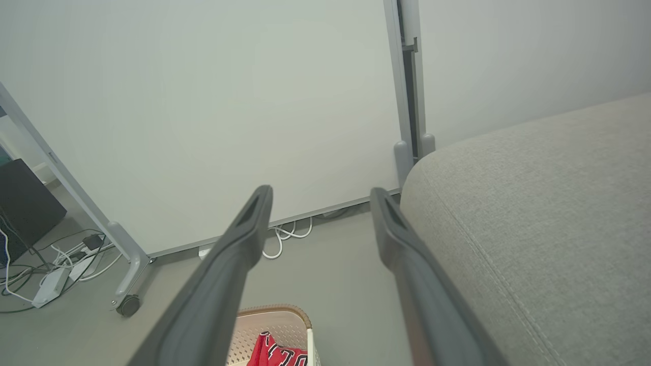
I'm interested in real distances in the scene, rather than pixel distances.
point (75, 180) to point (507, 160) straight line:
107 cm
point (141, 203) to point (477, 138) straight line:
92 cm
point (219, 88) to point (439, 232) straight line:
59 cm
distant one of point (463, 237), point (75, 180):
point (75, 180)
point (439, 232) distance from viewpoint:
32 cm
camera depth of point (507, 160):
33 cm
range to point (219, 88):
62 cm
